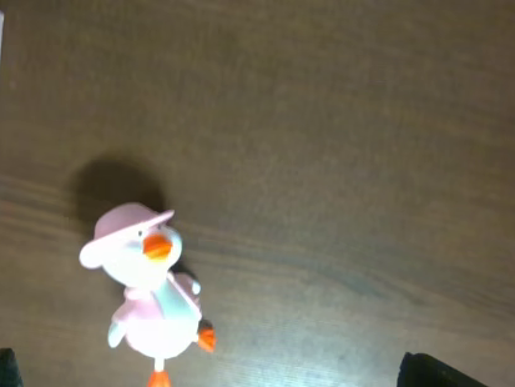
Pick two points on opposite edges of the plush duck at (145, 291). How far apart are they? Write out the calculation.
Physical span ≈ 10.4 cm
Endpoints: (117, 208), (169, 357)
Span in the image = sqrt((169 - 117)^2 + (357 - 208)^2) = 158 px
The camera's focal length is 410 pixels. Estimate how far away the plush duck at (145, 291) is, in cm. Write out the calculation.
Distance from the camera = focal length * physical span / span in the image = 410 * 10.4 / 158 = 27.0 cm
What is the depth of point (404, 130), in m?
0.305
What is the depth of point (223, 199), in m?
0.300
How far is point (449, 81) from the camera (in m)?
0.303
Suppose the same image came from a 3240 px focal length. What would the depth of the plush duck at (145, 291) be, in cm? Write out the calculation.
Distance from the camera = focal length * physical span / span in the image = 3240 * 10.4 / 158 = 213.3 cm
